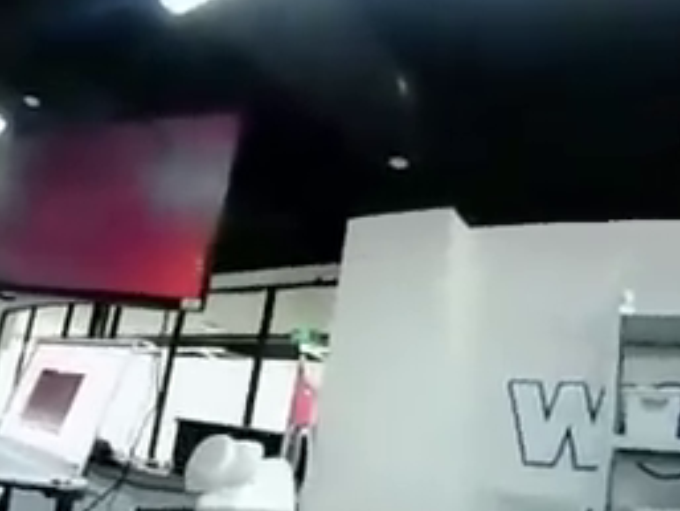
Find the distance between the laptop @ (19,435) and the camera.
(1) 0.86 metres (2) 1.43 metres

(1) 0.86 metres

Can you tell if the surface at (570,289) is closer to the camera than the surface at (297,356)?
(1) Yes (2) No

(1) Yes

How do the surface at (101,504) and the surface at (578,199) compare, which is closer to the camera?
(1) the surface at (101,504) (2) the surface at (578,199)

(1) the surface at (101,504)

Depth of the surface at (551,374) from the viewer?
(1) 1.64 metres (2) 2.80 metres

(2) 2.80 metres

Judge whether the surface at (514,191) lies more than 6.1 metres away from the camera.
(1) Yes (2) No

(2) No

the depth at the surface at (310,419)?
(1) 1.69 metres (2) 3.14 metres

(2) 3.14 metres

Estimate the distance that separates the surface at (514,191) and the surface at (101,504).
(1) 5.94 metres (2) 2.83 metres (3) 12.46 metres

(2) 2.83 metres

